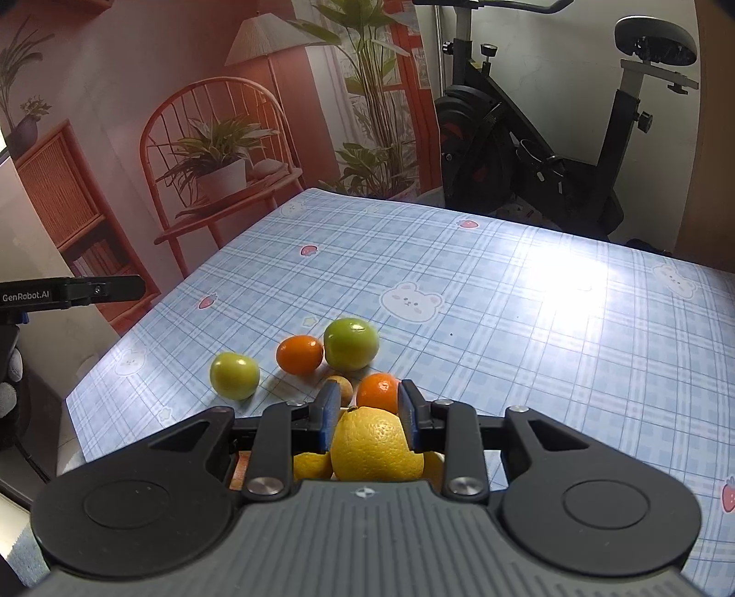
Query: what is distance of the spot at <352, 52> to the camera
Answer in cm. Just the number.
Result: 82
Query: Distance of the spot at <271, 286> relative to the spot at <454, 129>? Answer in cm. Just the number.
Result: 103
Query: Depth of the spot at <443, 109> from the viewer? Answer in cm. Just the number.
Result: 110
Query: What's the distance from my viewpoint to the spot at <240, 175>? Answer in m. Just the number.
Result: 0.87
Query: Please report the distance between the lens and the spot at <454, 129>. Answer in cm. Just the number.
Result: 112
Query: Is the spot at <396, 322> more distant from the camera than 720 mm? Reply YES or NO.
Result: NO
